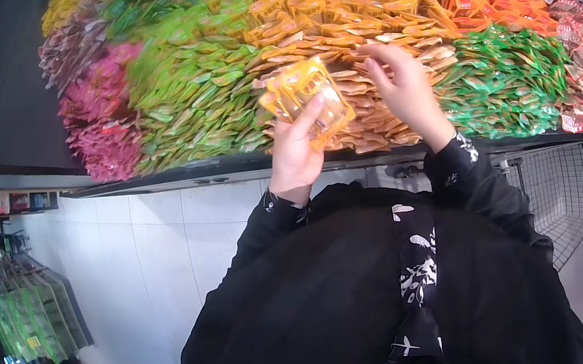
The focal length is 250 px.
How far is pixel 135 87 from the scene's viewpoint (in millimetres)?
397

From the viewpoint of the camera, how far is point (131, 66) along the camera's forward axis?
0.380m

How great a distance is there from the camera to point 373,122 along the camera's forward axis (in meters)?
0.378

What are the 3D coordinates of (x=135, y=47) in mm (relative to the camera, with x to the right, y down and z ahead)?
(-333, -264, 376)

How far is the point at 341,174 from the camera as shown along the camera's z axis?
52.18 inches

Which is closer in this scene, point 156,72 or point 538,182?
point 156,72

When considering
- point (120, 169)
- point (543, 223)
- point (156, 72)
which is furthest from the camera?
point (543, 223)

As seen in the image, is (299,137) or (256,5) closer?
(299,137)

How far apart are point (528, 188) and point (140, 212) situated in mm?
2399

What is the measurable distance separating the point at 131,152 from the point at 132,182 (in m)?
0.418

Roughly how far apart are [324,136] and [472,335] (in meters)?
0.280

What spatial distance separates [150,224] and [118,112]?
4.813 feet

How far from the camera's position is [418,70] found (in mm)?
232

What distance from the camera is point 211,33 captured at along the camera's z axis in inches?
14.06

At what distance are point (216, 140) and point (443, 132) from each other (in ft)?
1.177

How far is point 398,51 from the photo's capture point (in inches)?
9.49

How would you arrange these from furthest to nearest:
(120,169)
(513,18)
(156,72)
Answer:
(120,169) > (156,72) > (513,18)

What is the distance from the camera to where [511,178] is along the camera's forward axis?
71.9cm

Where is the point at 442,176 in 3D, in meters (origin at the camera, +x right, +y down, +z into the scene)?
(0.195, -0.006, 0.280)

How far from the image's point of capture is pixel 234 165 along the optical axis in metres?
0.700

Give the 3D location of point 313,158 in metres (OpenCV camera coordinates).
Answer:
(0.027, -0.030, 0.314)

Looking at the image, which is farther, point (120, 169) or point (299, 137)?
point (120, 169)

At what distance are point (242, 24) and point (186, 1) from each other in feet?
0.401
